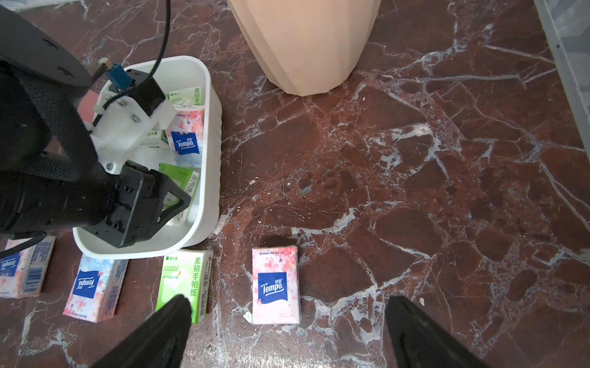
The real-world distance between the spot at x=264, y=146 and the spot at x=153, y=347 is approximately 257 mm.
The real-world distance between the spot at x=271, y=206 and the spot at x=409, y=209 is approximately 175 mm.
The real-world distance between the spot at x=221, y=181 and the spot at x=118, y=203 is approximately 130 mm.
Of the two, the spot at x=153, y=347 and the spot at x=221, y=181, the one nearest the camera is the spot at x=153, y=347.
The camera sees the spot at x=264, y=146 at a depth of 305 mm.
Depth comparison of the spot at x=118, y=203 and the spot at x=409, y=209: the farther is the spot at x=409, y=209.
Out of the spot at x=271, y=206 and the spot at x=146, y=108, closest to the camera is the spot at x=146, y=108.
